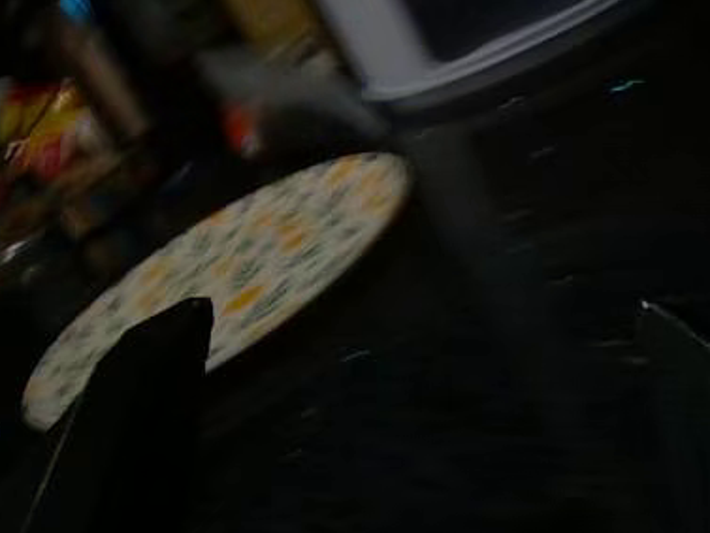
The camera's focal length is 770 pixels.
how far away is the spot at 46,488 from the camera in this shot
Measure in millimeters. about 71 mm
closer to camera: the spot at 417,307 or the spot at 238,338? the spot at 417,307
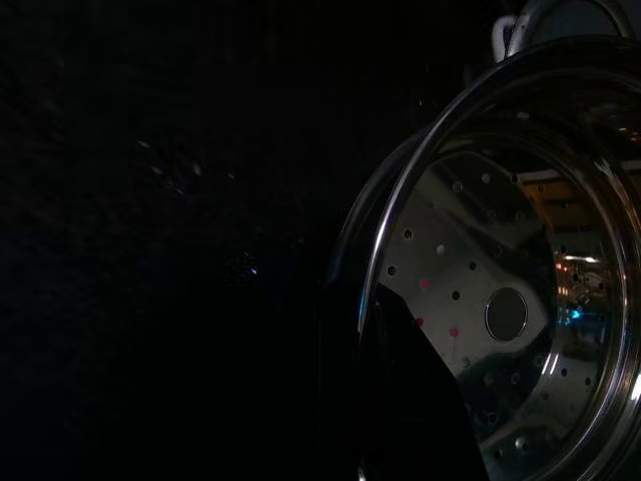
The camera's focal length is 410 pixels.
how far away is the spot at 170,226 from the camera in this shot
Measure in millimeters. about 177 mm
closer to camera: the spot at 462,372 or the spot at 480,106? the spot at 480,106
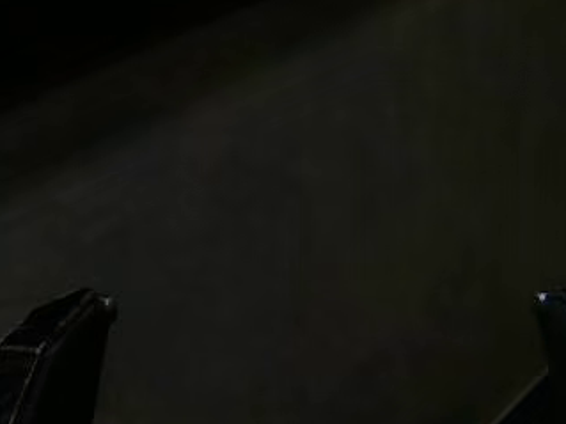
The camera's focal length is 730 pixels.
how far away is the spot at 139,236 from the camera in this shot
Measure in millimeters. about 438 mm
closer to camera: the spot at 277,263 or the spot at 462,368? the spot at 277,263
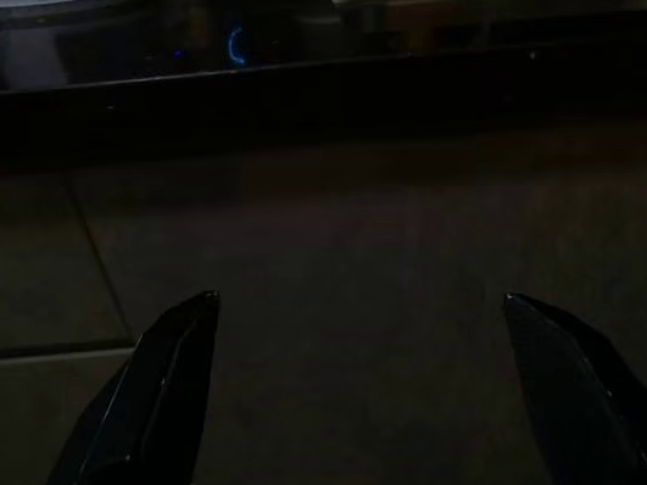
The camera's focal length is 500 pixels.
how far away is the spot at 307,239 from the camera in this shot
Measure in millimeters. about 390 mm
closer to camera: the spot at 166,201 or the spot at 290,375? the spot at 166,201
